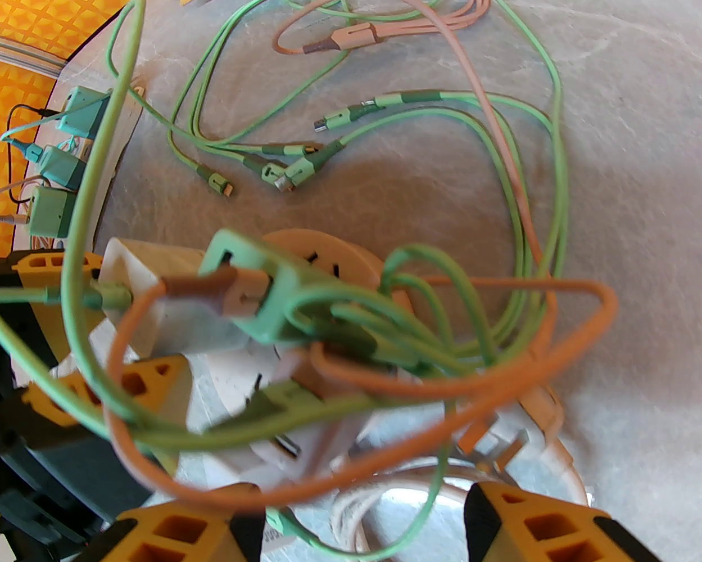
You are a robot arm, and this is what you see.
depth at the spot at pixel (444,297) (meters): 0.162
the spot at pixel (531,259) depth estimate (meters): 0.147
measured distance the spot at pixel (391,213) to the spot at pixel (444,297) (meters): 0.046
the spot at pixel (585,67) depth (meters): 0.140
the spot at pixel (391,213) observed depth (meters): 0.175
camera-to-spot at pixel (595,203) distance (meters): 0.139
deeper of the spot at pixel (539,214) and the spot at pixel (341,107): spot at pixel (341,107)
